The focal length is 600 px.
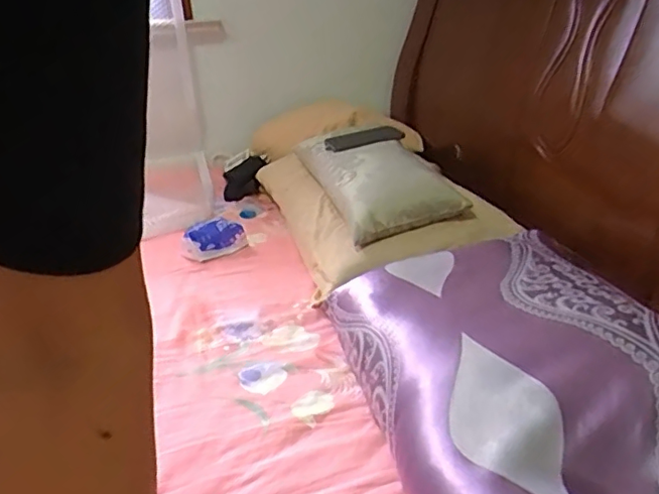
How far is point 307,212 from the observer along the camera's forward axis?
46.12 inches

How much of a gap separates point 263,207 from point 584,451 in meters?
0.991

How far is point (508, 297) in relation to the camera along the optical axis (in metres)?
0.735

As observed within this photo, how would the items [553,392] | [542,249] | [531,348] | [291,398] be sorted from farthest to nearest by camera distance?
[542,249] → [291,398] → [531,348] → [553,392]

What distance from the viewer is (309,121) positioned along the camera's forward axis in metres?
1.543

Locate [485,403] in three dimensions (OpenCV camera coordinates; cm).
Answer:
(15.4, 15.5, 59.3)

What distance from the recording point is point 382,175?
40.06 inches

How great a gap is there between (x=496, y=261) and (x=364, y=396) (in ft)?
0.908

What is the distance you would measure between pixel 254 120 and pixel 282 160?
0.304 metres

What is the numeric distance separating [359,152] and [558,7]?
43.5cm

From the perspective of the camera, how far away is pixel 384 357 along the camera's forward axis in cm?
71.3

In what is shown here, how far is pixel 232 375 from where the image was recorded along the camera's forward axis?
0.819 m

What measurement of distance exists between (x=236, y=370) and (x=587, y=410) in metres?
0.462

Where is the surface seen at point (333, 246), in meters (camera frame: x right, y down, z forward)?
(0.006, -0.001, 1.017)

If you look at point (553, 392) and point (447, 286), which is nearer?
point (553, 392)

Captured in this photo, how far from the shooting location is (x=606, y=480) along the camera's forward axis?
51.1cm

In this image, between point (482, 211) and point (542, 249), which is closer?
point (542, 249)

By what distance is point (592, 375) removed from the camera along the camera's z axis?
1.910ft

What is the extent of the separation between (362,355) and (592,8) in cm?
62.2

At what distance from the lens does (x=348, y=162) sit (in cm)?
112.9

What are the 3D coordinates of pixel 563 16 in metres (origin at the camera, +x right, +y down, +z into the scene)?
(0.411, -0.404, 1.049)

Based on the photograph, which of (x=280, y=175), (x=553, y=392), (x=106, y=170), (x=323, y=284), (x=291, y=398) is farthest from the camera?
(x=280, y=175)

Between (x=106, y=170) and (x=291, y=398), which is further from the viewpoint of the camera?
(x=291, y=398)
